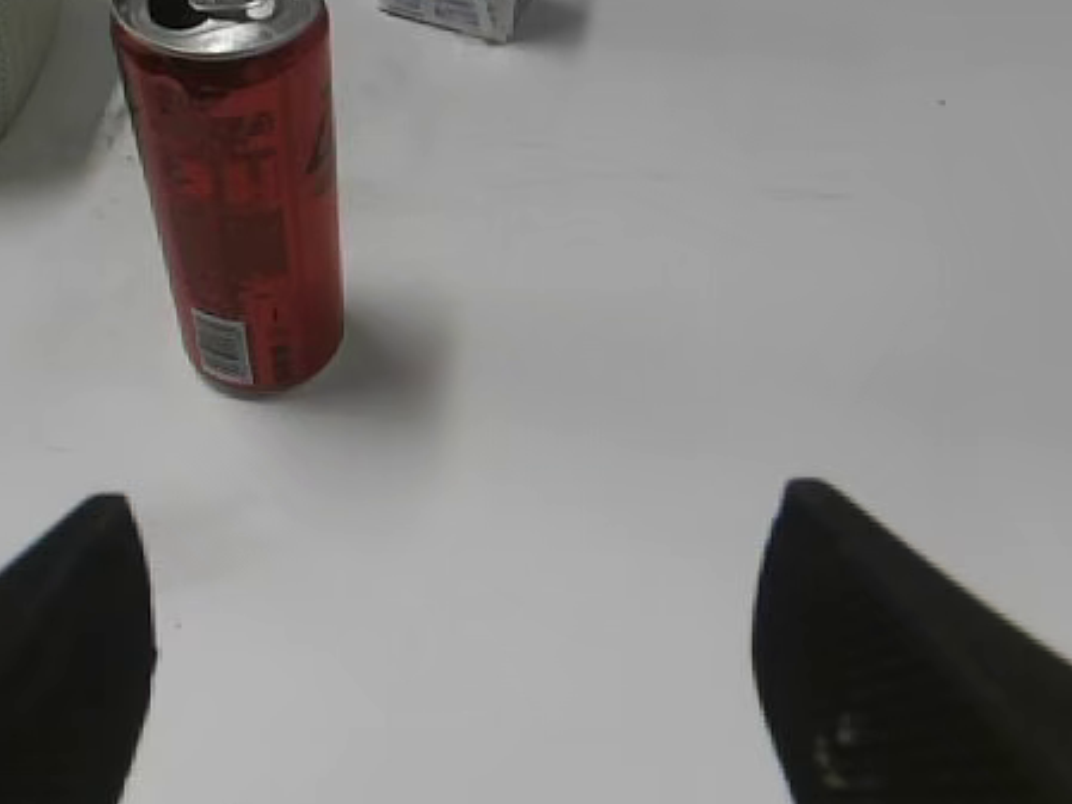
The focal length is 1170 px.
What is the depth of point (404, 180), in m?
0.453
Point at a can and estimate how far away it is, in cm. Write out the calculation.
Pixel: (220, 15)
Edge pixels: (143, 167), (334, 157)
Apparent span = √((334 - 143)² + (167 - 157)²) = 191 px
Real span ≈ 5.2 cm
Distance from the camera = focal length · real span / apparent span = 1170 · 5.2 / 191 = 31.9 cm
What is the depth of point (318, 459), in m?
0.372
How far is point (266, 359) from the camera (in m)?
0.369
